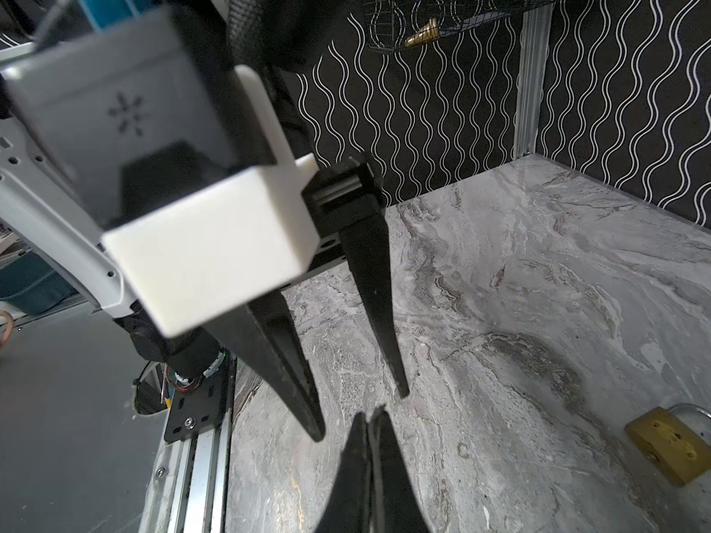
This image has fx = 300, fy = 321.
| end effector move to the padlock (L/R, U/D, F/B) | Right: 26cm, down: 16cm, forward: 10cm. |
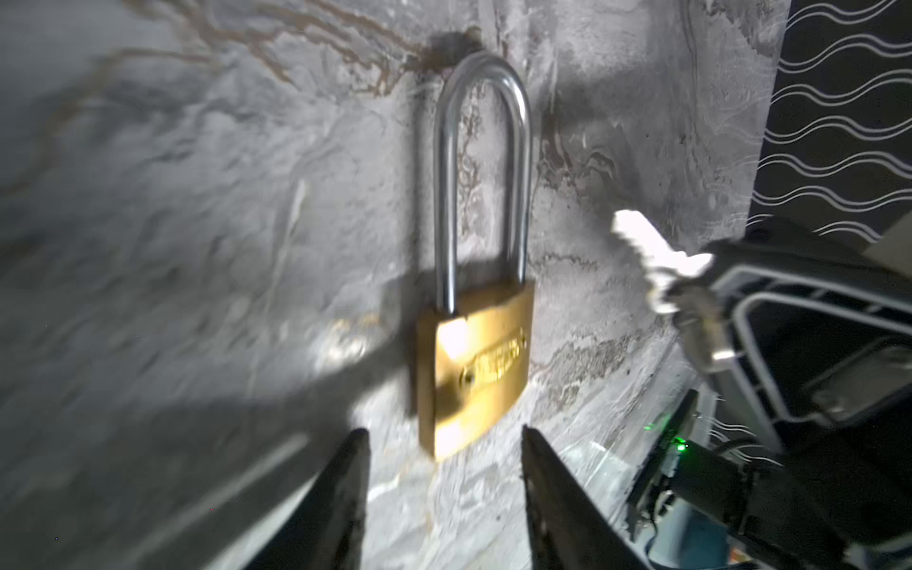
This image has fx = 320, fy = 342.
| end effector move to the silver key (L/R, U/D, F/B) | Right: 7cm, up: 5cm, forward: 2cm. |
